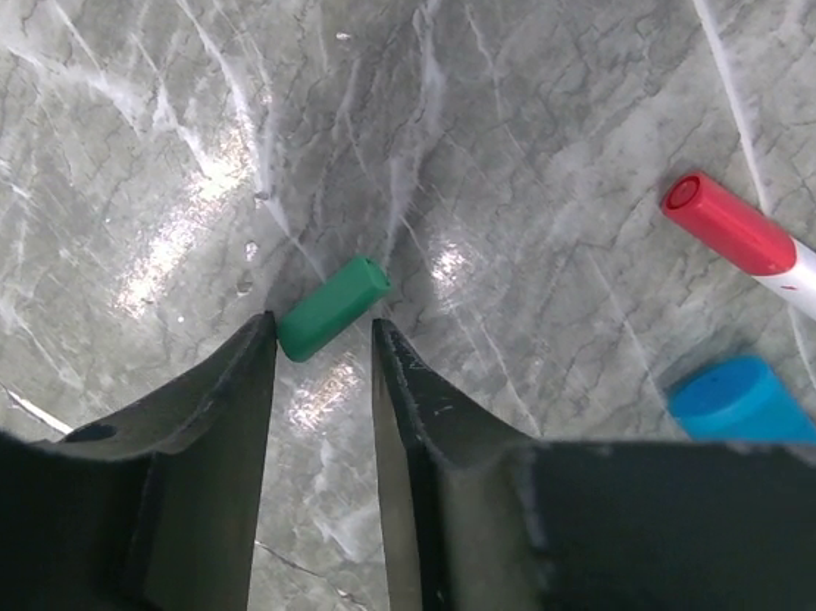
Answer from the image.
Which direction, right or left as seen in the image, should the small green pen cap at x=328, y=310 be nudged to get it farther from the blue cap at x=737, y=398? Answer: left
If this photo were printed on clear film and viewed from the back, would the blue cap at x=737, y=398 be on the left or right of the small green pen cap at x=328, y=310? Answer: left
